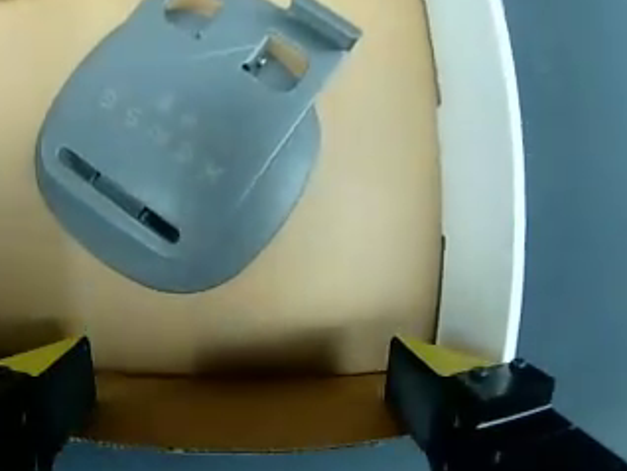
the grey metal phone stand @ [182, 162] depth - 122 mm
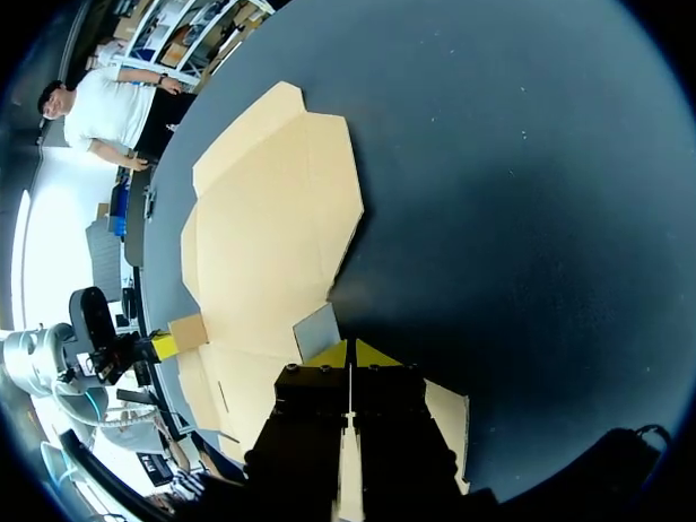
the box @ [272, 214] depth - 165 mm
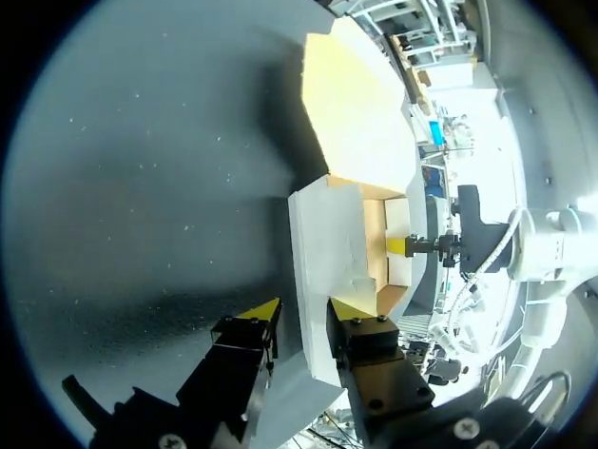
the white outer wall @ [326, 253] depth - 124 mm
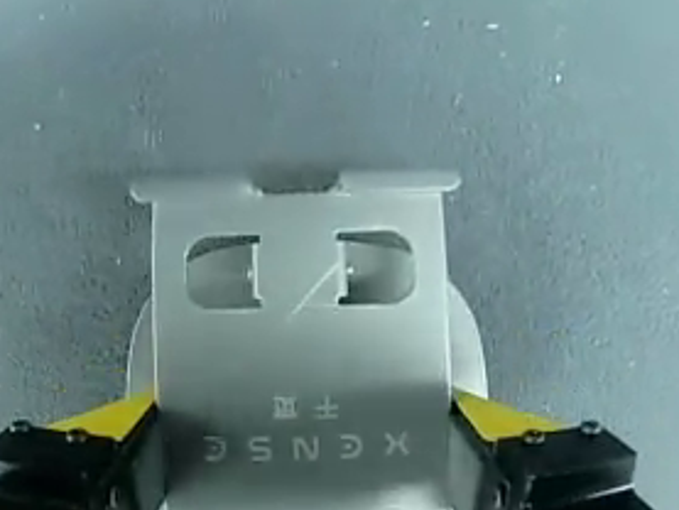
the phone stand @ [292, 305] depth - 105 mm
